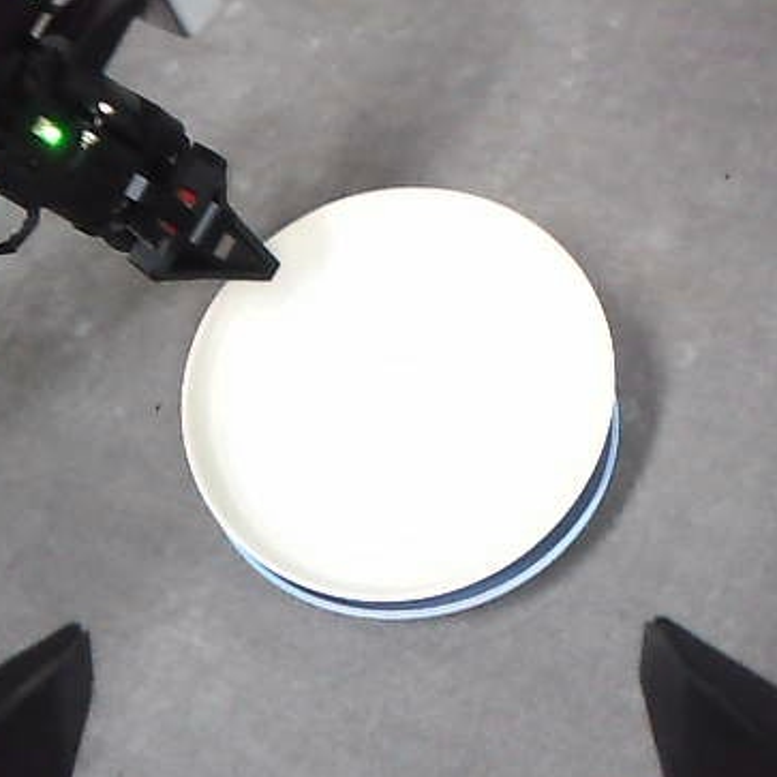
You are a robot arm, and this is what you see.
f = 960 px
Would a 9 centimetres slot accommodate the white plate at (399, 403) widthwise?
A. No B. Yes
A.
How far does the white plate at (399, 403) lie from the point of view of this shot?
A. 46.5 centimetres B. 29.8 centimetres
A.
